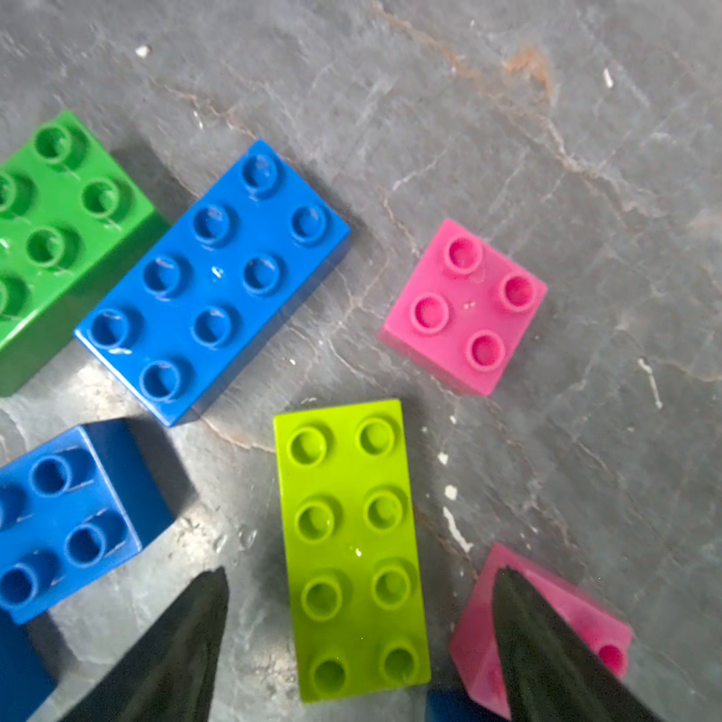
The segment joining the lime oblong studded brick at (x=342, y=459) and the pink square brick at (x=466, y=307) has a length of 5 centimetres.
